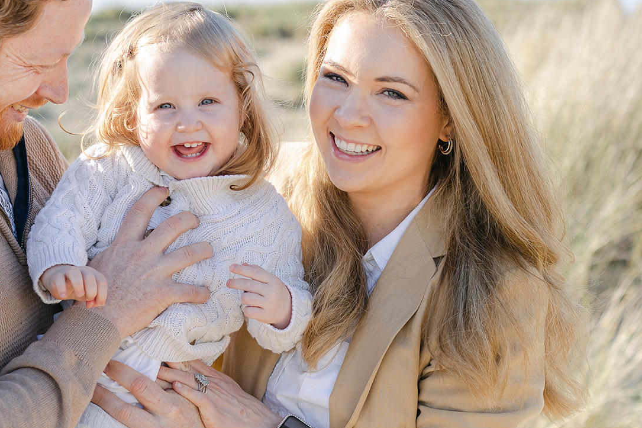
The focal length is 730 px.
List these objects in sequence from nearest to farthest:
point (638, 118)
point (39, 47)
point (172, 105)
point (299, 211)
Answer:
point (39, 47) → point (172, 105) → point (299, 211) → point (638, 118)

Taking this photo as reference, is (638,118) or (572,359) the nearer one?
(572,359)

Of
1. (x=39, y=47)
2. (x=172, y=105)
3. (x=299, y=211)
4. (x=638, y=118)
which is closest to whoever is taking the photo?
(x=39, y=47)

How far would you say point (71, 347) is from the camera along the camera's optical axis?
6.10 ft

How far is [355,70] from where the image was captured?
2.50 metres

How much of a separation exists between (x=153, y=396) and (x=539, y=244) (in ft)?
4.34

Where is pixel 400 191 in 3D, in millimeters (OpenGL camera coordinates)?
(292, 83, -2709)

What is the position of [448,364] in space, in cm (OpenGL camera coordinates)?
(37, -44, -216)

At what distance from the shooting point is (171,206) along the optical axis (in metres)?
2.41

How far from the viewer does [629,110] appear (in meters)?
6.68

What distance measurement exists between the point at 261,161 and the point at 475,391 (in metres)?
1.02

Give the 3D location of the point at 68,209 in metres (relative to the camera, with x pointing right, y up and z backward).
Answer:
(-0.76, 0.01, -2.19)

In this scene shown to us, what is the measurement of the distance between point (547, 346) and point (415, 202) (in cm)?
67

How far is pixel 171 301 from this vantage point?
7.12ft

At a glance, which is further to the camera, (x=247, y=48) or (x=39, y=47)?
(x=247, y=48)

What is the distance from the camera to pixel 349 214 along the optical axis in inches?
109

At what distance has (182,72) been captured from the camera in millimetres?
2329

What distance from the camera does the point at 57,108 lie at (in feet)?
40.2

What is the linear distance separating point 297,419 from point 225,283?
0.48m

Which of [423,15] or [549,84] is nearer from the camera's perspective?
[423,15]

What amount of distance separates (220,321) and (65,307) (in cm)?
48

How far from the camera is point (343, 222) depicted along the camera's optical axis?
2.74 meters

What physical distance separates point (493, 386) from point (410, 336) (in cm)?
29
